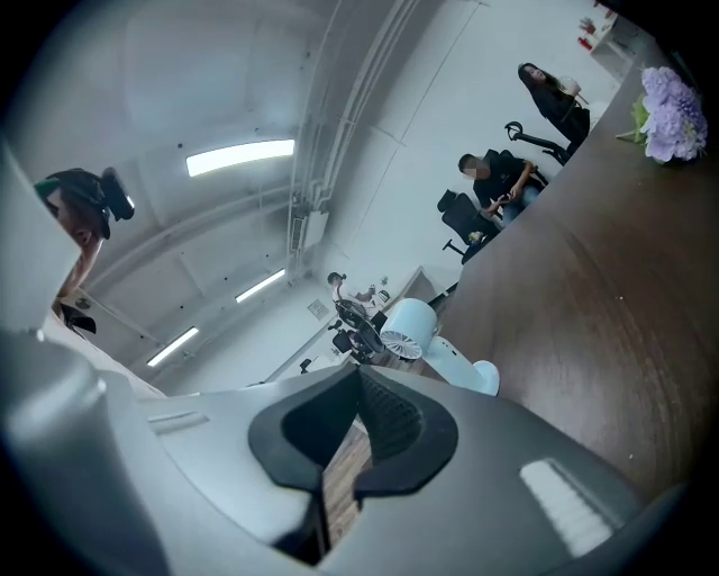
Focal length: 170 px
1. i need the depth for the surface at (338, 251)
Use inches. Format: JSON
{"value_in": 163}
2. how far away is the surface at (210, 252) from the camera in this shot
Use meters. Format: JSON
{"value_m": 2.43}
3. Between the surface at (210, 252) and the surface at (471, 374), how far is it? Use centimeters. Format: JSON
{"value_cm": 363}
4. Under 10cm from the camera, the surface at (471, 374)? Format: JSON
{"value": false}
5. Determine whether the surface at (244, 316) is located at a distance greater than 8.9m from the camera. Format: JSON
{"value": false}
